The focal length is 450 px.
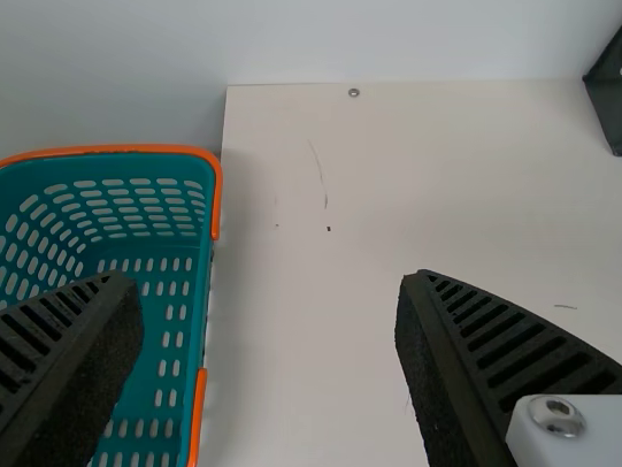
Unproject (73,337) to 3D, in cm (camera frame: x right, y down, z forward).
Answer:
(-4.8, 2.1, 8.8)

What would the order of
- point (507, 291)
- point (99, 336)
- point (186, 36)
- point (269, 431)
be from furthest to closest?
1. point (186, 36)
2. point (507, 291)
3. point (269, 431)
4. point (99, 336)

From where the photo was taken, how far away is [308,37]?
54.9cm

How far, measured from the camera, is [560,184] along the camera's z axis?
52.9 cm

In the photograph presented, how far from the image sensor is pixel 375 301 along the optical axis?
463 millimetres

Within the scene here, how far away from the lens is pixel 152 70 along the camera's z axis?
0.584m

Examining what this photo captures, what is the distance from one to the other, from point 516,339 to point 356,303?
37.7cm

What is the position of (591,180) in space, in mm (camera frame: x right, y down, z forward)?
(331, -63, 533)

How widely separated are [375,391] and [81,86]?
1.776ft

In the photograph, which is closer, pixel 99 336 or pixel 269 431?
pixel 99 336

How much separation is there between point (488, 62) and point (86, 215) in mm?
543

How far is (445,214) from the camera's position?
0.512 metres

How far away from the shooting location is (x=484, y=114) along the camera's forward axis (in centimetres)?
58.3

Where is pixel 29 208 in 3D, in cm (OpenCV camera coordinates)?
(-30.9, -2.7, 48.3)

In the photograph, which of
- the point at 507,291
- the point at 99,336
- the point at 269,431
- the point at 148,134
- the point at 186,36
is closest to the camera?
the point at 99,336

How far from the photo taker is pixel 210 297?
46.7cm

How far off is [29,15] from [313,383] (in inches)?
20.50

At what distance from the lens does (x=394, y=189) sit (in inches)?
20.83

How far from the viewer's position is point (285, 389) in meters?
0.421

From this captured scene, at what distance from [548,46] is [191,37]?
445 mm

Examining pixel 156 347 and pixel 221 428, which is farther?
pixel 156 347

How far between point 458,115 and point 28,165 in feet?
1.658

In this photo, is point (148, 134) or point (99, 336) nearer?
point (99, 336)
